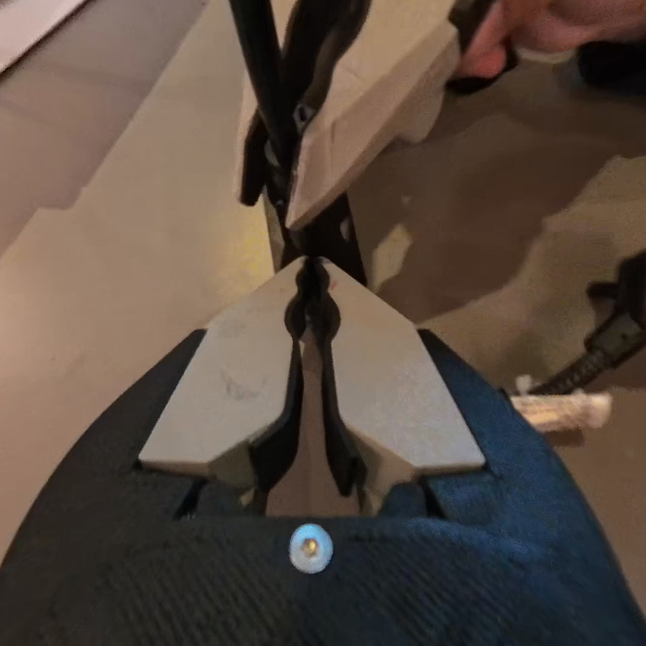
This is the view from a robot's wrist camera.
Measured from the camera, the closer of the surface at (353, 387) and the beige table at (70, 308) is the surface at (353, 387).
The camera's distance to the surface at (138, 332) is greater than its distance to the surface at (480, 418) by 4 inches.
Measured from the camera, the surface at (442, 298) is 7 inches away.
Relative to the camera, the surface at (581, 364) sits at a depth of 6 inches.
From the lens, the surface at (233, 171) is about 8 inches away.
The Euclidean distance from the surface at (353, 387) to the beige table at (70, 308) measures 7 inches.
